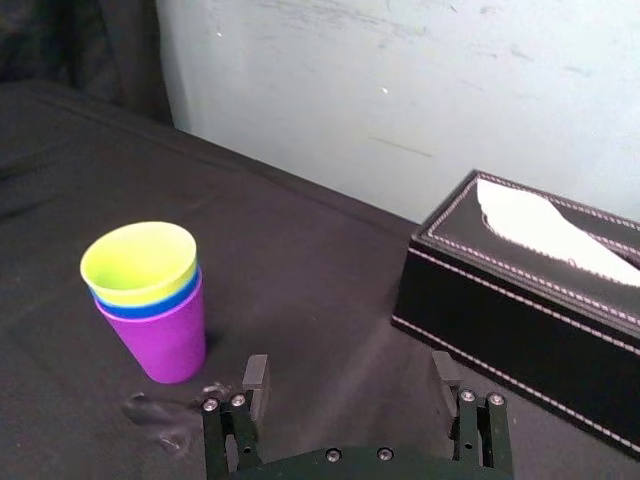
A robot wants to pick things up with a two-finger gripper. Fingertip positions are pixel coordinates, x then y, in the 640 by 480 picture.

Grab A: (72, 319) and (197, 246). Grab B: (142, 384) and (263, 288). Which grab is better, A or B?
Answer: A

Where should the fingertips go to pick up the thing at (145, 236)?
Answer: [[78, 311], [216, 265]]

